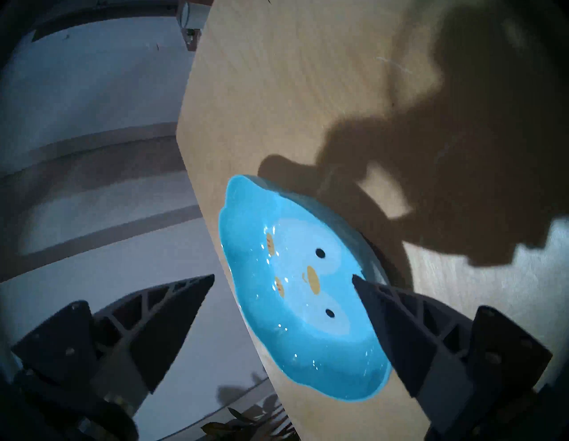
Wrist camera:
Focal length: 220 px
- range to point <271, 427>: 1156 millimetres
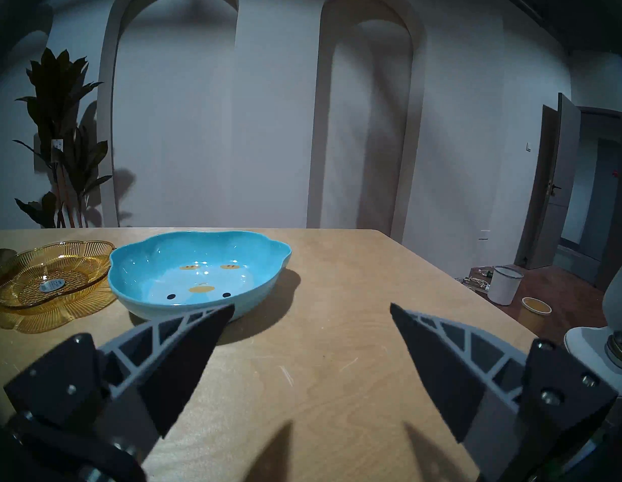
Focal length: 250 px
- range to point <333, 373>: 211 millimetres
